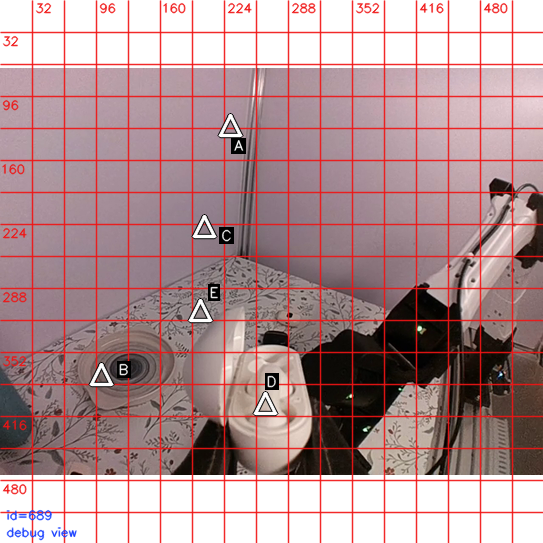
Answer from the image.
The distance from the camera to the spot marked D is 3in.
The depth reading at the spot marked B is 17in.
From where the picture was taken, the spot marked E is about 26in away.
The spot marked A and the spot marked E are 21in apart.
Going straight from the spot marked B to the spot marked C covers 20in.
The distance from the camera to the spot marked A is 30in.
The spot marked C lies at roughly 32in from the camera.
